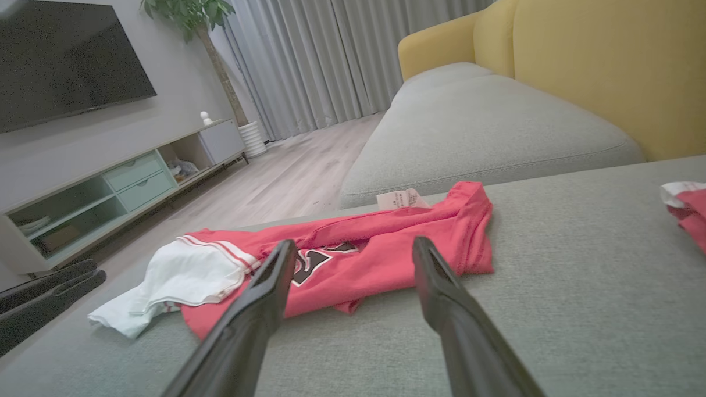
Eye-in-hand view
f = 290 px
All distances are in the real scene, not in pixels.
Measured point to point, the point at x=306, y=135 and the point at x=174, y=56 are 1546 millimetres apart.
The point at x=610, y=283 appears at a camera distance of 177 millimetres.
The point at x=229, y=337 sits 65 millimetres from the camera.
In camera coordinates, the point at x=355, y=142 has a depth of 2529 millimetres.
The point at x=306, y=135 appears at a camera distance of 3701 millimetres.
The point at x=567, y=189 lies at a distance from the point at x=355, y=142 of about 2284 millimetres.
